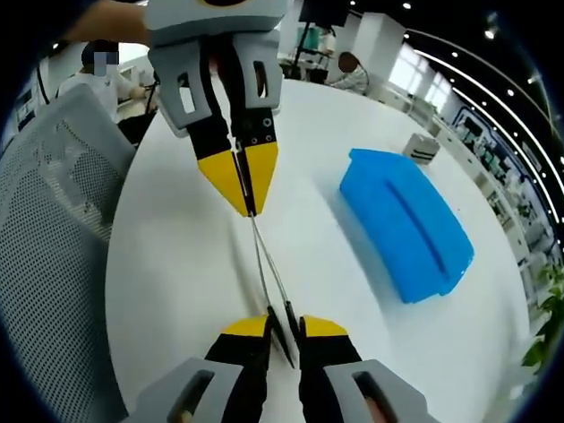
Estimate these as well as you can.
In this image, the depth of the tweezers at (261,264) is roughly 14.3 centimetres.
Between the point at (155,125) and the point at (368,159), the one closer to the camera is the point at (368,159).
The depth of the point at (424,204) is 20.2 centimetres.
